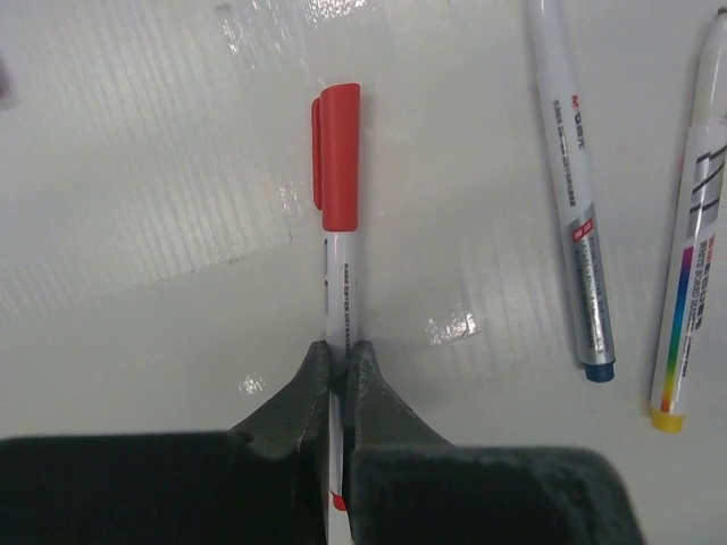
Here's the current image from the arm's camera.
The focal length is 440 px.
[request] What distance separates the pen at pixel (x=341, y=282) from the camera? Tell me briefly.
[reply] 138 mm or so.
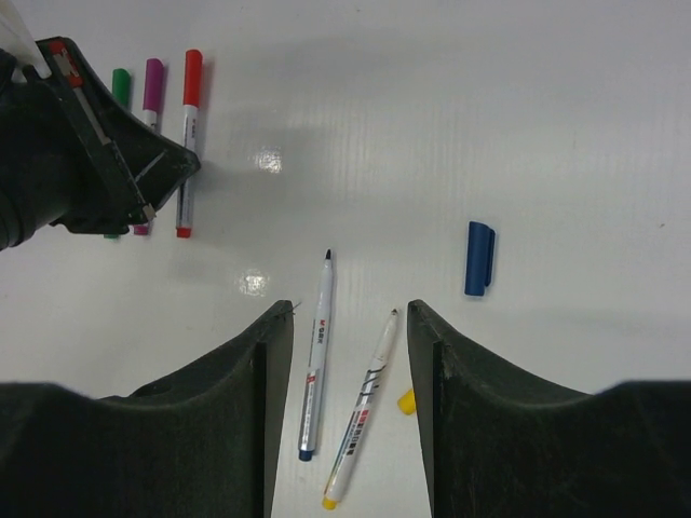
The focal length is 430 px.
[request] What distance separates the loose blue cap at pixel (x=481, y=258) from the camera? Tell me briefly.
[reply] 237 mm or so.
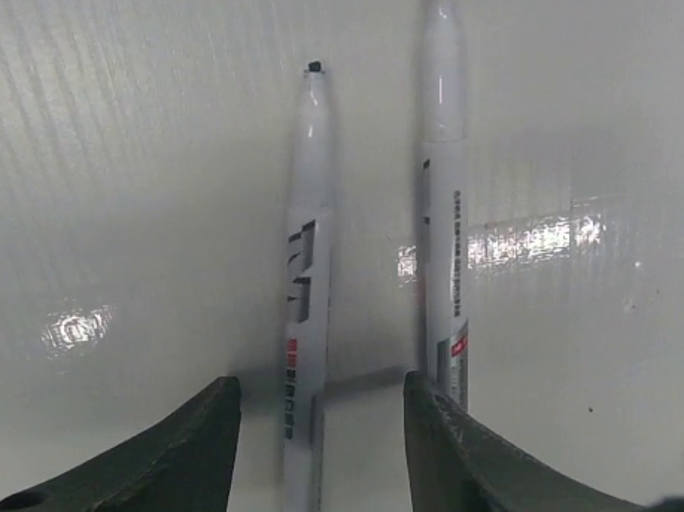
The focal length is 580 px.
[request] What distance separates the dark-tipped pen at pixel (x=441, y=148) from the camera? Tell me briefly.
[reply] 128 mm or so.
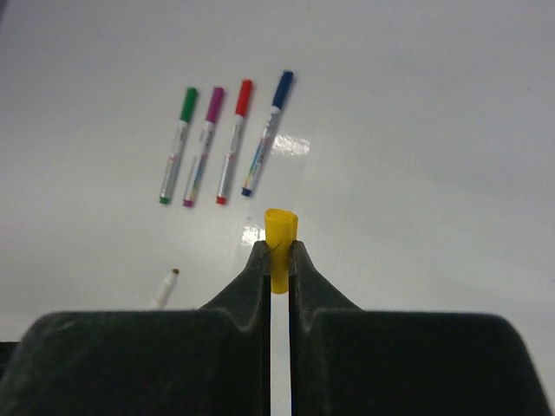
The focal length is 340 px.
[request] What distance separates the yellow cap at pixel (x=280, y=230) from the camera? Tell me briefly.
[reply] 132 mm or so.
